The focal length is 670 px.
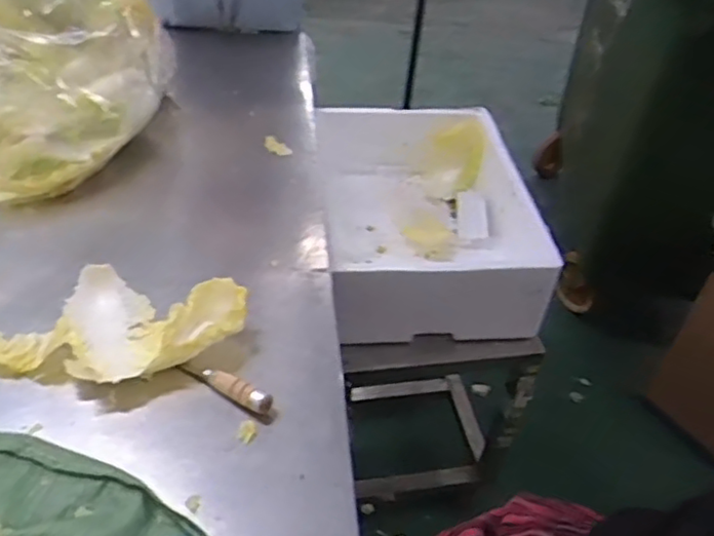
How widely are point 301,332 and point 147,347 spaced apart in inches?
7.78

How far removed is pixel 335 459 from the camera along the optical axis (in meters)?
0.746

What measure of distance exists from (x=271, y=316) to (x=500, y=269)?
0.430m

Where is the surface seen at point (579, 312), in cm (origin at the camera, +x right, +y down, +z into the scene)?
(72.7, 14.6, 217.7)

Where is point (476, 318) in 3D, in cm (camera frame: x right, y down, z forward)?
(21.8, 9.3, 121.3)

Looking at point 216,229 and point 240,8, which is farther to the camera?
point 240,8

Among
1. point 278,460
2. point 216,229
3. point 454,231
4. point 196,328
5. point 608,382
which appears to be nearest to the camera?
point 278,460

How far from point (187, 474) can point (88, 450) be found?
0.372ft

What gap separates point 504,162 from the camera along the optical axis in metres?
1.434

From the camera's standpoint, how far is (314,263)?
105.9cm

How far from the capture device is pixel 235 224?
1260 millimetres

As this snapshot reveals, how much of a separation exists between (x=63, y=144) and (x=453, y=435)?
1089mm

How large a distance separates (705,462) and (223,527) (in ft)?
5.120

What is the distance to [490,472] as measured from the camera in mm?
1500

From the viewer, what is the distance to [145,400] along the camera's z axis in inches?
31.16

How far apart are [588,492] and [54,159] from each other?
4.309 feet

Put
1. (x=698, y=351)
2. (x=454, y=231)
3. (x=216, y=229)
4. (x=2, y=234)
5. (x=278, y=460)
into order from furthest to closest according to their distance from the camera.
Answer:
1. (x=698, y=351)
2. (x=454, y=231)
3. (x=216, y=229)
4. (x=2, y=234)
5. (x=278, y=460)

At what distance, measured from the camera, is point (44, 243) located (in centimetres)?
104.6

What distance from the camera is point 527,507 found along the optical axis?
0.437 meters

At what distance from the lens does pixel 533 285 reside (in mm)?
1171

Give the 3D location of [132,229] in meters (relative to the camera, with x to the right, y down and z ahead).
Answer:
(-0.370, -0.063, 1.097)

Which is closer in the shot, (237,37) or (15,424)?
(15,424)

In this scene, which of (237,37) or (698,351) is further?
(698,351)
